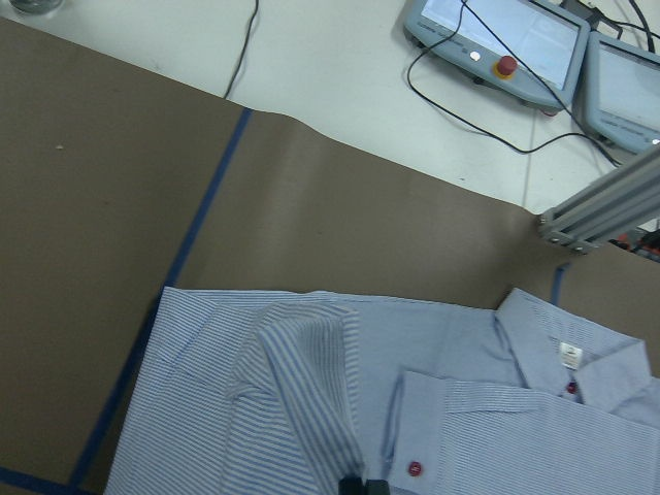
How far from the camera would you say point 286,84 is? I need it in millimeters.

681mm

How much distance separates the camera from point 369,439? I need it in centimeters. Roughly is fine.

42cm

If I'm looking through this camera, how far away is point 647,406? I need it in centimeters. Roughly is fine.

48cm

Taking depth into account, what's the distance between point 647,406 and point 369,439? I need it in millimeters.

288mm

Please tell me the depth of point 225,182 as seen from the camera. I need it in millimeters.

484mm

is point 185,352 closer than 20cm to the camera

no

